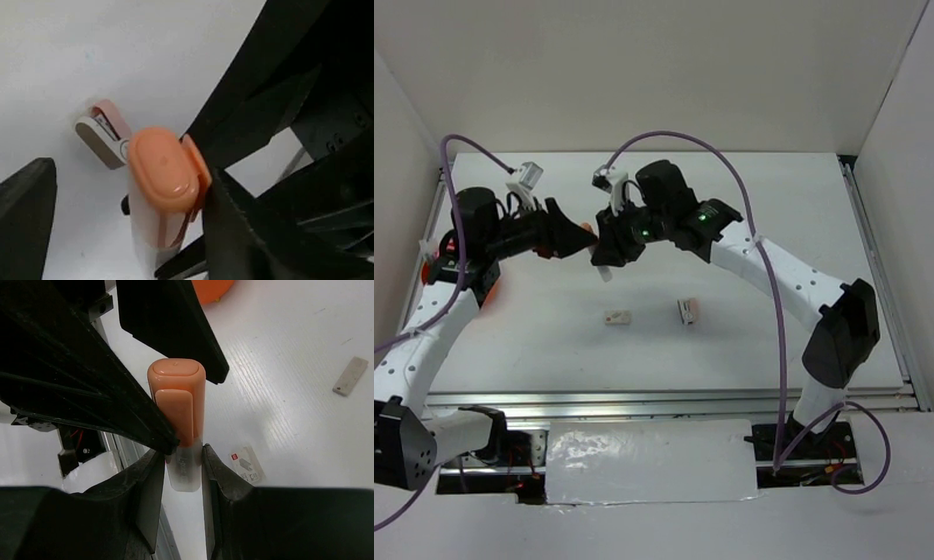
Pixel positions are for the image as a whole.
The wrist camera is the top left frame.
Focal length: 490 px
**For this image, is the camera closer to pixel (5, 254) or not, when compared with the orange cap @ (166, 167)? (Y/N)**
Y.

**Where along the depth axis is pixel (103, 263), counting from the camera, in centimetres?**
Approximately 44.2 centimetres.

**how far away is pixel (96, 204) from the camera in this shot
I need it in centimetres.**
Approximately 45.4 centimetres.

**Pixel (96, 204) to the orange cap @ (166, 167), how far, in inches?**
Approximately 13.6 inches.

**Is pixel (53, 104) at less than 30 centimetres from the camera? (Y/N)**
N.

